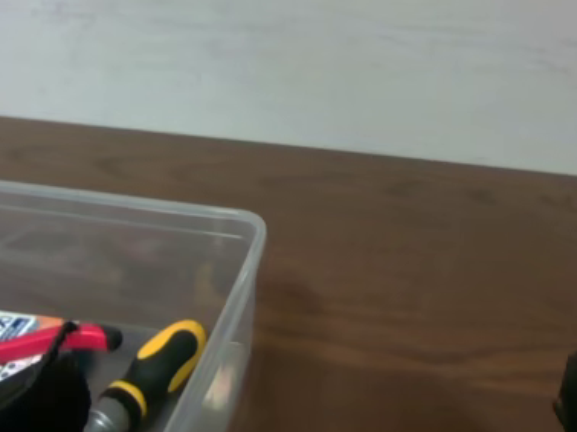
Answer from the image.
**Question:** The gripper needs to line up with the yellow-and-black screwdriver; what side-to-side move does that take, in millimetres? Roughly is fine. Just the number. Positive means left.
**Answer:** 88

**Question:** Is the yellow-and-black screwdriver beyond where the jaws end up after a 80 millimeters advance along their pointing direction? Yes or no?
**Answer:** yes

